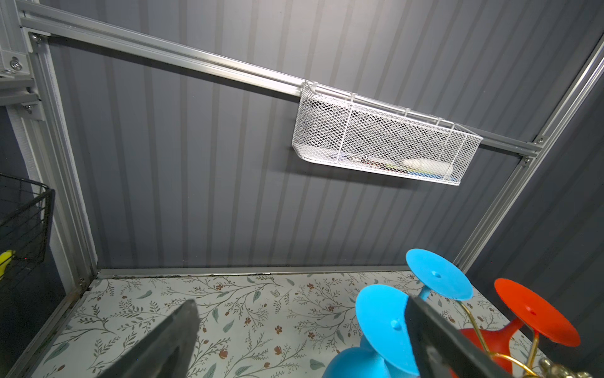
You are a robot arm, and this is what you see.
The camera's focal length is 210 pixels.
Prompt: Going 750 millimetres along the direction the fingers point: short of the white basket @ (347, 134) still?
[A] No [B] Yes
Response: [A] No

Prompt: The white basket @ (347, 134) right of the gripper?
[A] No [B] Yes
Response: [B] Yes

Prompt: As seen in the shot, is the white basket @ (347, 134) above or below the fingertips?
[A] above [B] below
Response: [A] above

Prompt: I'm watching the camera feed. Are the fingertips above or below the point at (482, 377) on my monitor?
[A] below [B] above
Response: [B] above

